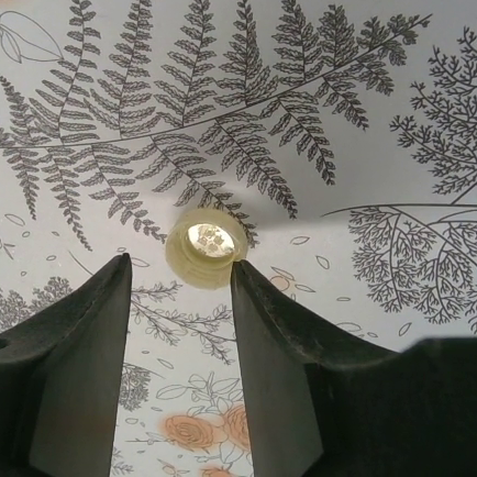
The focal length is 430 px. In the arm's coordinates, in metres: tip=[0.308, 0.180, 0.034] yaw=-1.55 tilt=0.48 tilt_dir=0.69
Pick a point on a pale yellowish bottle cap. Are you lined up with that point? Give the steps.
Pale yellowish bottle cap: at (207, 241)
Where the gripper would land: (198, 235)
Gap right in the picture ~ 0.003 m
Gap up in the picture ~ -0.002 m
Picture right, in the arm's axes = (cos(yaw), sin(yaw)) = (cos(-1.55), sin(-1.55)) = (0.021, -1.000)
Picture up, in the arm's axes = (-sin(yaw), cos(yaw)) = (1.000, 0.021)
Move = gap right * picture right + gap up * picture up = 0.003 * (0.021, -1.000) + (-0.002) * (1.000, 0.021) = (-0.002, -0.003) m
Goal = tip + move = (0.308, 0.180) + (-0.002, -0.003) = (0.306, 0.177) m
Distance to move = sqrt((-0.002)**2 + (-0.003)**2) = 0.004 m
Lined up (within 0.02 m)? 0.004 < 0.02, so yes
